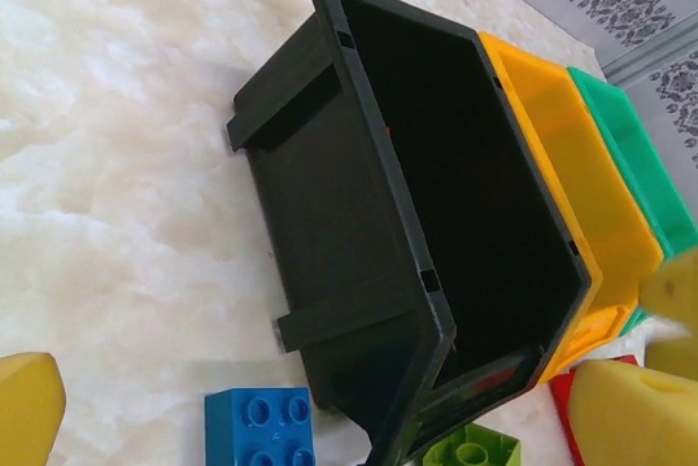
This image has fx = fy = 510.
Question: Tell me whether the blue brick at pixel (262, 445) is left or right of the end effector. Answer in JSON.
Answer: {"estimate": "left"}

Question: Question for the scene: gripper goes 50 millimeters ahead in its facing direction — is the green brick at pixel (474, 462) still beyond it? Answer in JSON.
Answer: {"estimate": true}

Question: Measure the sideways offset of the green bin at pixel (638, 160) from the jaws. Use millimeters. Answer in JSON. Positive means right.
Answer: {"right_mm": 263}

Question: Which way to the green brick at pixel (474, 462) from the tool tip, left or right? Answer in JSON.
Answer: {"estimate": "right"}

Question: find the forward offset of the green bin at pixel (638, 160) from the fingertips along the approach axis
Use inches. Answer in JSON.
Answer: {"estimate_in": 12.4}

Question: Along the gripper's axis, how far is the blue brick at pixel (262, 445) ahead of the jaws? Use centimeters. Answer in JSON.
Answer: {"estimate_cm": 4.2}

